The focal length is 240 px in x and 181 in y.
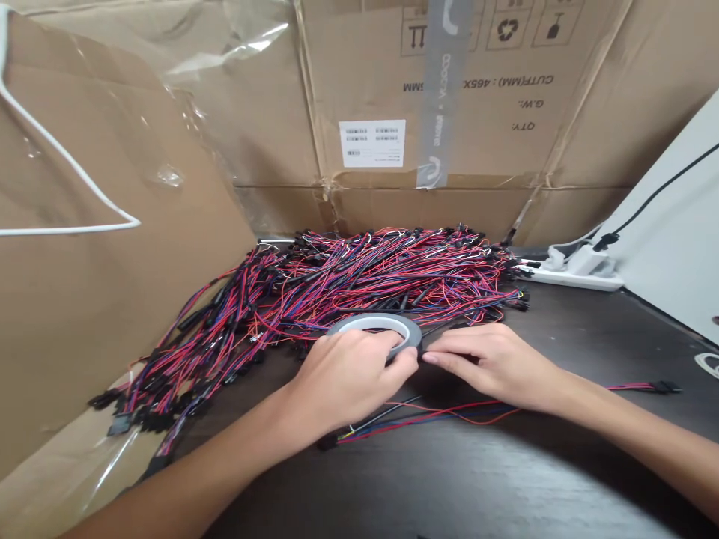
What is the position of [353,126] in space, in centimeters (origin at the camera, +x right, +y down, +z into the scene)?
(-0.8, -28.7, 35.6)

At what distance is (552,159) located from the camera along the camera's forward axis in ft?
1.103

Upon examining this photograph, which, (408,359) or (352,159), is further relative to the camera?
(352,159)

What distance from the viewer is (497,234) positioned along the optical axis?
1.519 ft

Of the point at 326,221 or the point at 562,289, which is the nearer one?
the point at 562,289

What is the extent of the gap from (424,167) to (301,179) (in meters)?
0.220

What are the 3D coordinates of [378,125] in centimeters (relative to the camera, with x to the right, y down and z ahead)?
(3.0, -28.5, 35.0)

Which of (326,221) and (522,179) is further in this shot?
(326,221)

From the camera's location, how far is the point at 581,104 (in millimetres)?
287

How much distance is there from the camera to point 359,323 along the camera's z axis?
0.296m

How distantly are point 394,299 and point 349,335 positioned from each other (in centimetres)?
16.1

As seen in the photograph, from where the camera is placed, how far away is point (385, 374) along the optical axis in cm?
18.0

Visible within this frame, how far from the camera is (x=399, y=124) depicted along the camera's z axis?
0.343m

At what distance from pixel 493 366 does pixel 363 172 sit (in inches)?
15.84

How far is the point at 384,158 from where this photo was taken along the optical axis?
380mm

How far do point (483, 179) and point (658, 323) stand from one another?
0.369 m

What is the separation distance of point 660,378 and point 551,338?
3.86 inches

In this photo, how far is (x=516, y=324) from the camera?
0.319 meters

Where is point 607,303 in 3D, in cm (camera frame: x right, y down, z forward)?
(38.2, 7.1, 34.3)

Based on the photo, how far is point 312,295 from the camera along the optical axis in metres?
0.345

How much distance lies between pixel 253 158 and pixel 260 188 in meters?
0.069
